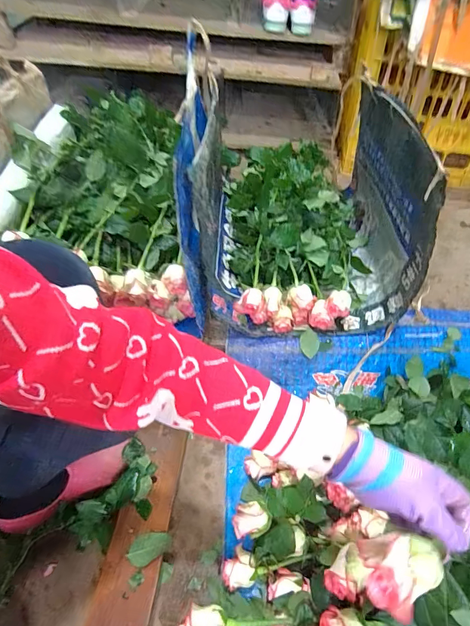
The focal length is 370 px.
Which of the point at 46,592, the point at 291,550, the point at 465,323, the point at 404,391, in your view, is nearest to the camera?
the point at 291,550

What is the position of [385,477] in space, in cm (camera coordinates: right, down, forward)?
(13.1, 14.5, 28.8)

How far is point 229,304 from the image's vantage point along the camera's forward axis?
77.3cm

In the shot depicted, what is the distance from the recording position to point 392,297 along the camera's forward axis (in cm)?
74.5

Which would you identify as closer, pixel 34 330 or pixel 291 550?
pixel 34 330

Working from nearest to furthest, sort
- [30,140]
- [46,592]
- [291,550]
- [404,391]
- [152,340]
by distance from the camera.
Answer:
1. [152,340]
2. [291,550]
3. [46,592]
4. [404,391]
5. [30,140]

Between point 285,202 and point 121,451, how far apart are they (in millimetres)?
688

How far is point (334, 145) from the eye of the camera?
152.5 cm

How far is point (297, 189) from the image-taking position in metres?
1.020

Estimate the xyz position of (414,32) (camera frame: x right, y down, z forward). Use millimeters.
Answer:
(484, -734, 1009)

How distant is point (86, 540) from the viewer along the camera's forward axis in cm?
59.9

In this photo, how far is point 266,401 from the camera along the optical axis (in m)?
0.335

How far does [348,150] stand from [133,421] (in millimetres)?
1439

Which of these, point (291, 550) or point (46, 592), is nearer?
point (291, 550)

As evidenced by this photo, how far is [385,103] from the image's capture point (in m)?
0.794

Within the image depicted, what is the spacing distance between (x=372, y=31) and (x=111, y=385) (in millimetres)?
1394

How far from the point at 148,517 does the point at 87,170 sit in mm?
745

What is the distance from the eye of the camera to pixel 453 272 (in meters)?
1.075

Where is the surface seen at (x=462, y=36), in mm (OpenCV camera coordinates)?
(649, -771, 1050)

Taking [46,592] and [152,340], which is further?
[46,592]

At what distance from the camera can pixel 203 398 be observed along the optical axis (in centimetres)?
31.4

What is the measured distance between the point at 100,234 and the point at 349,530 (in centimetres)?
70.9

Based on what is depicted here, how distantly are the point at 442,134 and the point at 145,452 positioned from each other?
1488 millimetres
